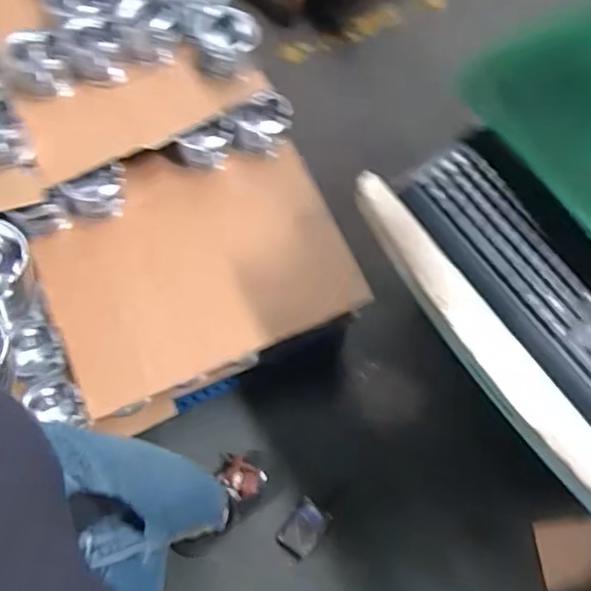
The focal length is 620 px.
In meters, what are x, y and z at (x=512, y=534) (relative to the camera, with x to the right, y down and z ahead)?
(0.491, 0.541, 1.414)

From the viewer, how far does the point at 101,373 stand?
1.225 metres

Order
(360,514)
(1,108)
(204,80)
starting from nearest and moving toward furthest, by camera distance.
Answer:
(1,108)
(204,80)
(360,514)

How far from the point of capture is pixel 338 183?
1795 mm

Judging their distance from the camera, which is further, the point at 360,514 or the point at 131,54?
the point at 360,514

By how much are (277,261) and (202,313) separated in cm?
18.9

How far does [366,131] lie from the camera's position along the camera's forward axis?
5.900 feet

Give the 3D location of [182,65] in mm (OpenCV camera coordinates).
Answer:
(-244, -495, 1345)

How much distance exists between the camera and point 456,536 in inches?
56.50

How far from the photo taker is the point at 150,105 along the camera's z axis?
4.435ft

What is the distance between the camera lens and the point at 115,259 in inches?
51.99

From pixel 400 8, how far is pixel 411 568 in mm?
1645

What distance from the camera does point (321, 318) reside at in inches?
49.36

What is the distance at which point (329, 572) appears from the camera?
136.1 cm

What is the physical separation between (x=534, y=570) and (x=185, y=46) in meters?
1.354

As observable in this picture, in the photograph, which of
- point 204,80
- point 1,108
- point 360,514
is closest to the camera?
point 1,108

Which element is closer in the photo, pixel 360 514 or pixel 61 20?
pixel 61 20

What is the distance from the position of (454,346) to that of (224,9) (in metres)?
0.898

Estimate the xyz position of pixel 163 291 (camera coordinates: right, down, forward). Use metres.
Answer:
(-0.278, -0.009, 1.311)

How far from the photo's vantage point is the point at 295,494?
139.3cm

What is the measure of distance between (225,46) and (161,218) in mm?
383

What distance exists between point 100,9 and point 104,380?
0.768 m

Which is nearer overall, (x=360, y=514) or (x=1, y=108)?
(x=1, y=108)
